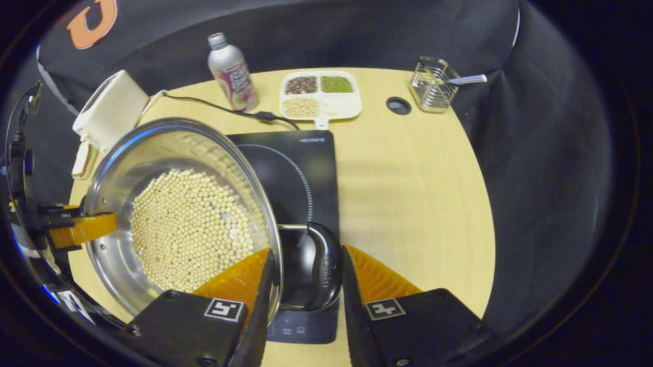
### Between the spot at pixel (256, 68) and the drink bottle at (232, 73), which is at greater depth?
The spot at pixel (256, 68).

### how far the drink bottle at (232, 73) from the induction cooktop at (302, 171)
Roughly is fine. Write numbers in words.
Two hundred thirty-two millimetres.

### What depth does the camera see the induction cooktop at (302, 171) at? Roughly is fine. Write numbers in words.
Two hundred seventy-two millimetres.

